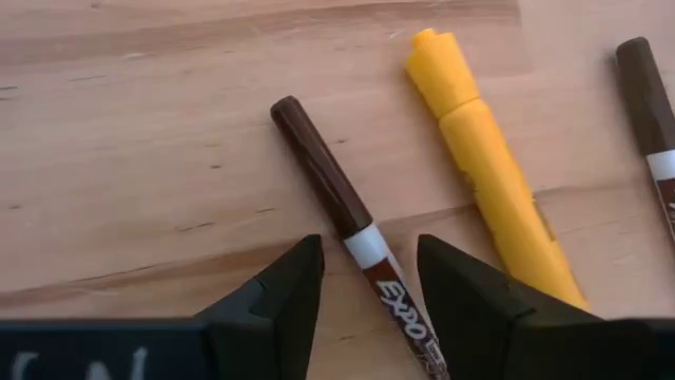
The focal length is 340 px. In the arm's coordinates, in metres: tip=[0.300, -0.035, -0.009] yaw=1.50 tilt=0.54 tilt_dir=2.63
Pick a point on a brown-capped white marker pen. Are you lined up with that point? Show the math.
Brown-capped white marker pen: at (353, 228)
Where the gripper would land: (371, 252)
Error right in the picture ≈ -0.007 m
Error up in the picture ≈ 0.008 m
Picture right, in the arm's axes = (cos(yaw), sin(yaw)) = (cos(1.50), sin(1.50)) = (0.071, 0.997)
Picture up, in the arm's axes = (-sin(yaw), cos(yaw)) = (-0.997, 0.071)
Move = error right × picture right + error up × picture up = -0.007 × (0.071, 0.997) + 0.008 × (-0.997, 0.071) = (-0.008, -0.006) m
New position = tip + move = (0.300, -0.035) + (-0.008, -0.006) = (0.292, -0.041) m
Length of the move = √((-0.008)² + (-0.006)²) = 0.010 m
Lined up (within 0.02 m)? 0.010 < 0.02, so yes
